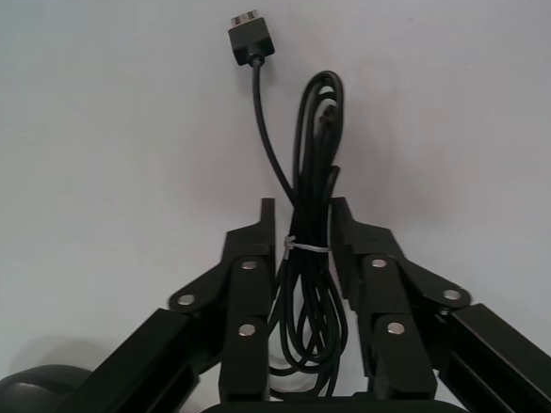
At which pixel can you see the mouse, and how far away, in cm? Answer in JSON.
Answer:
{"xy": [32, 395], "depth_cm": 22.7}

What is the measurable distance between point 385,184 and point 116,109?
14.7 centimetres

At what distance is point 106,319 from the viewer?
0.23 meters

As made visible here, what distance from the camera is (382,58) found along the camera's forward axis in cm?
19.9

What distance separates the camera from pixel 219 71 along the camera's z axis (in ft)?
0.69

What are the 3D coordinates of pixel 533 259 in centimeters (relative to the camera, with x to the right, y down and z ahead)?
(12.8, 2.6, 20.1)

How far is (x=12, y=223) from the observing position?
0.780 ft

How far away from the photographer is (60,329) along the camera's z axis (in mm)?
239

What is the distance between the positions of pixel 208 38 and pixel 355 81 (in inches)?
3.02

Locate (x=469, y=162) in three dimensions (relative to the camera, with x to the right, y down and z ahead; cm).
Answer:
(9.6, -2.2, 20.1)

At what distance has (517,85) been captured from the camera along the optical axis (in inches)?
7.63

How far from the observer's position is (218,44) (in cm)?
20.5

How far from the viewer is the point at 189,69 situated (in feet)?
0.69

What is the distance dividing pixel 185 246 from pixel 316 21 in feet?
0.44

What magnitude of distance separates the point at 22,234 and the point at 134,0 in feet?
0.48
